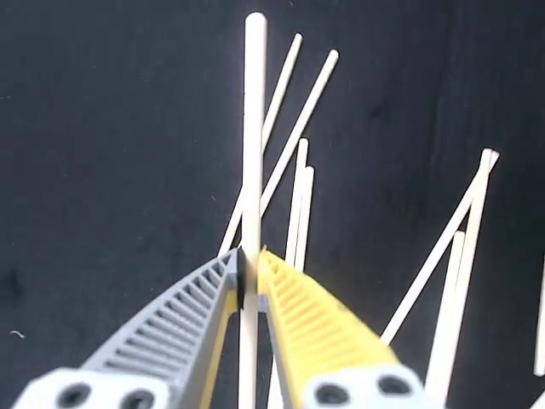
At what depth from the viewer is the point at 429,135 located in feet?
0.743

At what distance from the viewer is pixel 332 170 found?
0.235 m

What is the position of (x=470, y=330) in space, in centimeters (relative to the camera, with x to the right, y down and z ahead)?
(11.4, 7.2, 21.3)

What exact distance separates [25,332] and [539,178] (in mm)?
337

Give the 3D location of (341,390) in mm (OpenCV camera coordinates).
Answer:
(15, 36, 74)

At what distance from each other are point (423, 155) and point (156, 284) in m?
0.183

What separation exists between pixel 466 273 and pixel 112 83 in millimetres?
253

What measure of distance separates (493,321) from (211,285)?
177 millimetres

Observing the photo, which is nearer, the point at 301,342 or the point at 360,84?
the point at 301,342

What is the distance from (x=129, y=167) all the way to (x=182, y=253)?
0.069m

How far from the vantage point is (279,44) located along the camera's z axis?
24.8 centimetres

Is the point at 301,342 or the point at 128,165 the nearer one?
the point at 301,342

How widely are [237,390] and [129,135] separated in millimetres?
179

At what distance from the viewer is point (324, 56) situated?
0.794 ft

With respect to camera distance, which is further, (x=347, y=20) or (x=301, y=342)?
(x=347, y=20)

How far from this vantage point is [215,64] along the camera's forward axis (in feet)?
0.836

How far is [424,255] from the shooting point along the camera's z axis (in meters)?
0.222

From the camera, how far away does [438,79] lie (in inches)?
8.98

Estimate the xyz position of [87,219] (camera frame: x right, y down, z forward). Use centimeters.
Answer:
(-11.9, 1.3, 26.4)

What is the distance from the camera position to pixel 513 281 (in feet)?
0.695

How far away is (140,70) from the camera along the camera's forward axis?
0.265 metres
